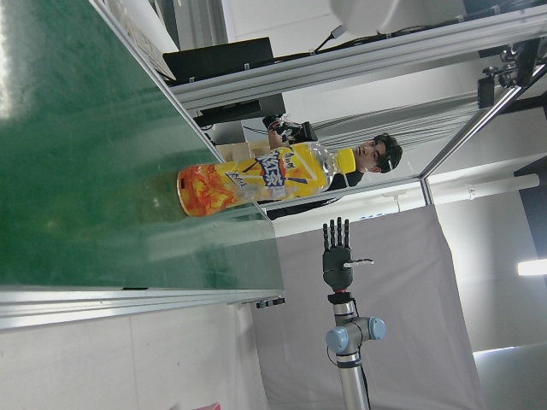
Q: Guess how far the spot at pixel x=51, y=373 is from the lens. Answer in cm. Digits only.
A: 49.9
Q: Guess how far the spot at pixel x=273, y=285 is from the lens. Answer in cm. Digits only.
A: 127.3
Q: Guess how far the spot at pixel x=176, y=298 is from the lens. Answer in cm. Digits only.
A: 41.2
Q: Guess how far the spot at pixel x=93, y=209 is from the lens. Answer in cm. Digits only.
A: 28.0
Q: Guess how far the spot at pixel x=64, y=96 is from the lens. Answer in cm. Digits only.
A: 27.0
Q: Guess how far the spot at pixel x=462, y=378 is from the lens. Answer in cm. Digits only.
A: 166.8
